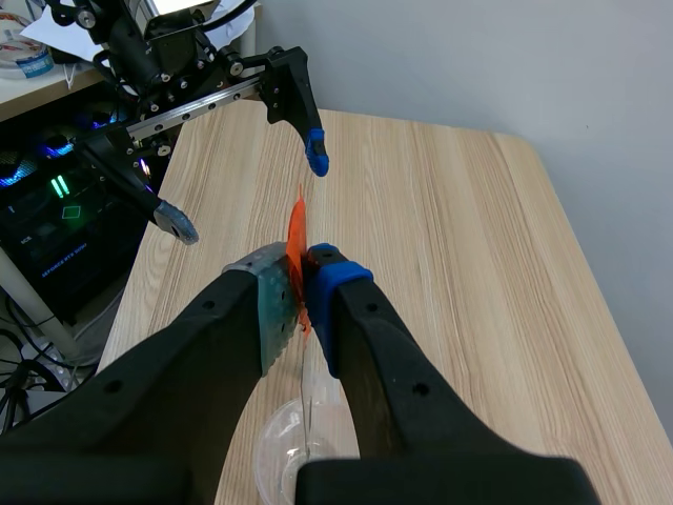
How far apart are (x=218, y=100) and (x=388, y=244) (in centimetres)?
31.5

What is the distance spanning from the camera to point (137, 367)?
6.7 cm

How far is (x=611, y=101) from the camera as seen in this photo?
0.627 meters

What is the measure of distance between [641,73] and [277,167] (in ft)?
1.786

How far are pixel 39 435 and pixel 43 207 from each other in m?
1.231

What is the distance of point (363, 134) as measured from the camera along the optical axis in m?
0.677

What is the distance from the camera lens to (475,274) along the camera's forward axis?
0.537m

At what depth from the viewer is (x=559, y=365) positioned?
474mm

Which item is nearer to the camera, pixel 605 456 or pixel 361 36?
pixel 605 456

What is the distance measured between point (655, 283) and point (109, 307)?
131.4cm

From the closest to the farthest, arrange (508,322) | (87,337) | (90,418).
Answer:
1. (90,418)
2. (508,322)
3. (87,337)

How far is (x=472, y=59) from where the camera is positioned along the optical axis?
69.5 cm

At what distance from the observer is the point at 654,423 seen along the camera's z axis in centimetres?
44.7

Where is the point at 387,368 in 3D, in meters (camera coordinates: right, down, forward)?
(0.008, 0.020, 0.070)

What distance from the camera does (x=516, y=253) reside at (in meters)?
0.570

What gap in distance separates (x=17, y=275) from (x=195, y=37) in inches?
31.65

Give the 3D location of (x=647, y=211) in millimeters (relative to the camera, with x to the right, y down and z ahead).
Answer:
(520, -65, 694)

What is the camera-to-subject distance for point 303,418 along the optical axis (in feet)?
1.300

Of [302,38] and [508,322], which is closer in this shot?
[508,322]

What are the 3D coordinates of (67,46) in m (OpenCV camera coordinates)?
(-0.411, -0.305, 0.608)

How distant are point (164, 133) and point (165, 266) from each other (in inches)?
8.88

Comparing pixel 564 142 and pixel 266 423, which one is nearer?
pixel 266 423

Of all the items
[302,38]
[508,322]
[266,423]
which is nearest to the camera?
[266,423]
